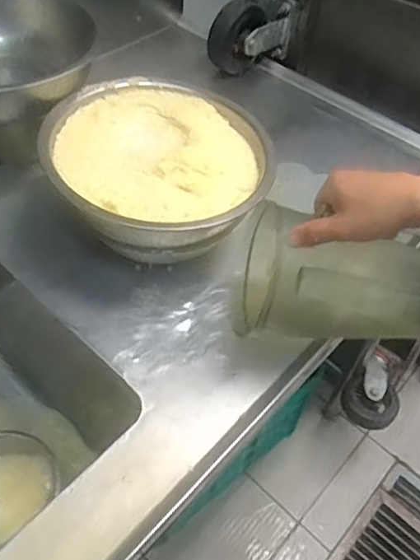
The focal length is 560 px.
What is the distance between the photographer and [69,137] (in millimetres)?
681

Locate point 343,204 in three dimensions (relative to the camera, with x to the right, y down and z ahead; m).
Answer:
(0.123, -0.070, 0.519)

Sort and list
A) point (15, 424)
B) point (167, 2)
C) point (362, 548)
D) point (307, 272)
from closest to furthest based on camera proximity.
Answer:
point (307, 272)
point (15, 424)
point (167, 2)
point (362, 548)

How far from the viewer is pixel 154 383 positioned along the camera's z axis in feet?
2.109

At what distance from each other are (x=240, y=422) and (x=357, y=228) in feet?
0.826

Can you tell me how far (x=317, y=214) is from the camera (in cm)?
56.9

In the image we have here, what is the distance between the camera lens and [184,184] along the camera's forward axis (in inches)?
25.65

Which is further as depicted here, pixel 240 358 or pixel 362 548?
pixel 362 548

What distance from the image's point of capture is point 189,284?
728 millimetres

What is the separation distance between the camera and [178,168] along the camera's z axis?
659mm

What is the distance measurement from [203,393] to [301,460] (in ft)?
3.038

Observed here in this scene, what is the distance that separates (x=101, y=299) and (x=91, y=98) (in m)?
0.266

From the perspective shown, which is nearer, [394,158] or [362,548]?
[394,158]

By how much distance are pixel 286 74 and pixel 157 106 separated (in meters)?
0.403

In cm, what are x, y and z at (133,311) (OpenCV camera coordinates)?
(-9.5, 3.8, 70.0)

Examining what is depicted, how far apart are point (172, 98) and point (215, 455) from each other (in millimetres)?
460

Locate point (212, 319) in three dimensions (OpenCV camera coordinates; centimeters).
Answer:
(0.3, 4.7, 69.0)

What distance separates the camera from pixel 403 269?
0.608 m

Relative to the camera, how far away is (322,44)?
42.52 inches

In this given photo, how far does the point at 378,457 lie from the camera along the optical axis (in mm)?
1520

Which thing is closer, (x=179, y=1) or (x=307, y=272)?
(x=307, y=272)

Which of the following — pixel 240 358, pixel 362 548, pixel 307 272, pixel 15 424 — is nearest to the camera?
pixel 307 272

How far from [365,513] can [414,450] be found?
224 millimetres
